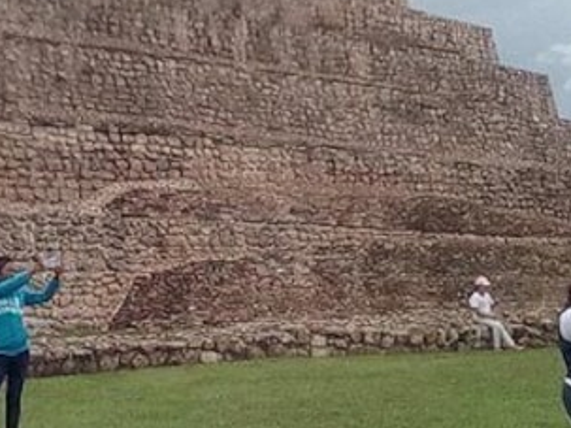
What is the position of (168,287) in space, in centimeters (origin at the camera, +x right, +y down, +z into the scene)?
(-158, 99, 1680)

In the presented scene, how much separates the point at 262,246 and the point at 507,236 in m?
6.10

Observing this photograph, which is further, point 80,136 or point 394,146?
point 394,146

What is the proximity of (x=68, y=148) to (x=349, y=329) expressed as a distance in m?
5.09

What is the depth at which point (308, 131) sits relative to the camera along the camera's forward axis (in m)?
22.1

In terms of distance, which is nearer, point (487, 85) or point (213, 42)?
point (213, 42)

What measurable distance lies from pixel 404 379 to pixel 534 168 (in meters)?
13.2

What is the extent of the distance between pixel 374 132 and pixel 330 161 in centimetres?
176

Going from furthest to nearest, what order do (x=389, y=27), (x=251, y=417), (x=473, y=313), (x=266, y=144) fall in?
1. (x=389, y=27)
2. (x=266, y=144)
3. (x=473, y=313)
4. (x=251, y=417)

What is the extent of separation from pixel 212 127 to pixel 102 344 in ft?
23.6

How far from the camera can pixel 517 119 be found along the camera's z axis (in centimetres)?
2672

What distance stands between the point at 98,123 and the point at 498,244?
25.5 feet

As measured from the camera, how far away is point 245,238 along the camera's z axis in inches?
751

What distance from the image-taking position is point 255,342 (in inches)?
596

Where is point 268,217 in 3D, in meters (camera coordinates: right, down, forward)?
(-0.27, 0.06, 19.75)

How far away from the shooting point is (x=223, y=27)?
21761mm

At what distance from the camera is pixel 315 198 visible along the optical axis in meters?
21.0

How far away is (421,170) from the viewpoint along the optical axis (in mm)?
23480

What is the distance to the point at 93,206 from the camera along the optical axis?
17.6 meters

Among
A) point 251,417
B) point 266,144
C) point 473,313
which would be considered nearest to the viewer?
point 251,417

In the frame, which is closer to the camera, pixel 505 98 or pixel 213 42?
pixel 213 42

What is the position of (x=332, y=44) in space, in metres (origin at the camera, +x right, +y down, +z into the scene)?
(0.89, -3.23, 23.76)

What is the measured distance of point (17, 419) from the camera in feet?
30.0
